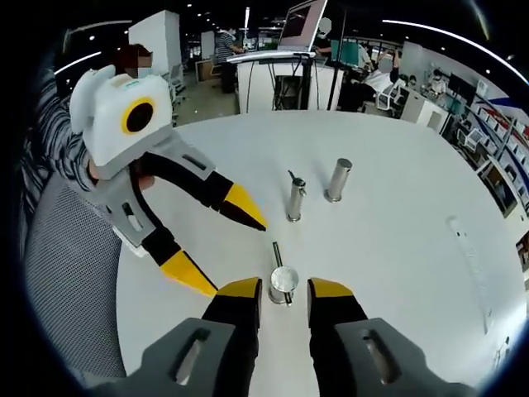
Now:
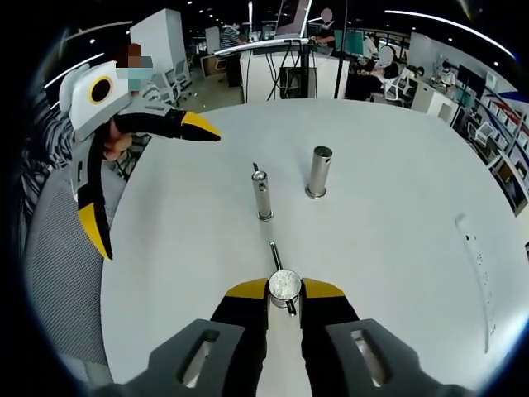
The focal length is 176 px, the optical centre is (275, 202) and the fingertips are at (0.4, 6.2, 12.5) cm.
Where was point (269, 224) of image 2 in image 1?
[296, 225]
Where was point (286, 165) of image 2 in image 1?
[303, 171]
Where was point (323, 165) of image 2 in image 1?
[344, 174]
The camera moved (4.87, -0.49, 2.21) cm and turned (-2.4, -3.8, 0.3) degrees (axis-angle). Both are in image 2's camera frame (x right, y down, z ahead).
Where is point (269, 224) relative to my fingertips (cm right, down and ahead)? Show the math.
Same point in image 1: (296, 225)
Lens distortion: small
Without the rotation = (296, 225) rotated by (2.4, 3.8, -0.3) degrees = (308, 218)
Shift in x = 308 - 269 = 39 px
Pixels from centre = 308 - 275 = 33 px
Depth = (focal length * move right - pixels from centre * move ahead) / shift = (176 * 4.87 - 33 * 2.21) / 39 = (857.12 - 72.93) / 39 = 784.19 / 39 = 20.1 cm
Right of the camera = (x - centre x) * depth / focal length = (269 - 275) * 20.1 / 176 = -0.7 cm
Down from the camera = (y - centre y) * depth / focal length = (224 - 202) * 20.1 / 176 = 2.5 cm
Offset = (right, down, depth) - fingertips = (-0.7, 2.5, 20.1) - (0.4, 6.2, 12.5) = (-1.1, -3.7, 7.6) cm
Would closing now pinch that exact spot? no
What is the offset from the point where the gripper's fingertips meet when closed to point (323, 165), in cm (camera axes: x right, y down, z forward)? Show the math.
Same point in image 1: (344, 174)
Lens distortion: too large to triangulate
Depth ≈ 17.5 cm
Right of the camera ≈ 5.0 cm
Down from the camera ≈ -3.8 cm
Offset = (right, down, depth) - fingertips = (5.0, -3.8, 17.5) - (0.4, 6.2, 12.5) = (4.6, -10.0, 5.0) cm
Would closing now pinch that exact spot? no
